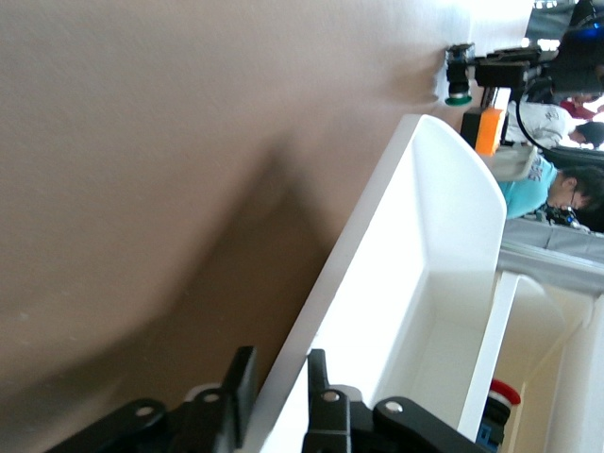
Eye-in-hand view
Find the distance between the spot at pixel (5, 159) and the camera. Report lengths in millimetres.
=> The z-distance from the camera to the spot at pixel (5, 159) is 119 mm.
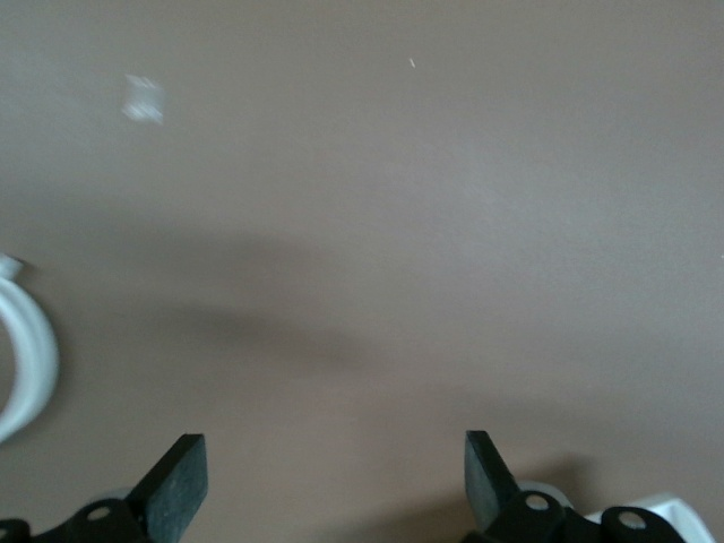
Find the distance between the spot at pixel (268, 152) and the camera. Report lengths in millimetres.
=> The z-distance from the camera to the spot at pixel (268, 152) is 355 mm.
